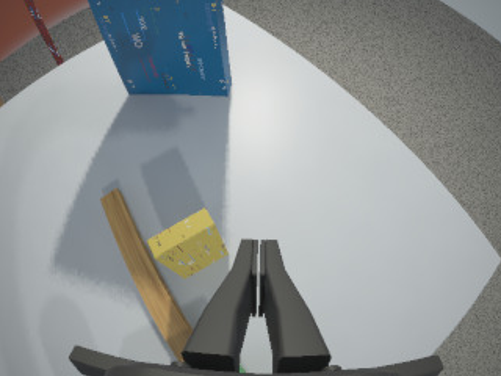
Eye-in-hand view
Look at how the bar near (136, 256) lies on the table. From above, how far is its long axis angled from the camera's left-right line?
56 degrees

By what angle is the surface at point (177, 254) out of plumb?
1 degree

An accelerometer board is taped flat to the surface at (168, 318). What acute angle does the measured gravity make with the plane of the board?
89 degrees

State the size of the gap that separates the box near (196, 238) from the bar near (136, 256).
2 centimetres

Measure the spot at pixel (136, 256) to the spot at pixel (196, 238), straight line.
10 centimetres

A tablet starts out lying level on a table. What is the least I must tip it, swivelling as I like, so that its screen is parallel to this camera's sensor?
29 degrees

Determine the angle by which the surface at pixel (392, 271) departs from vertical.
90 degrees

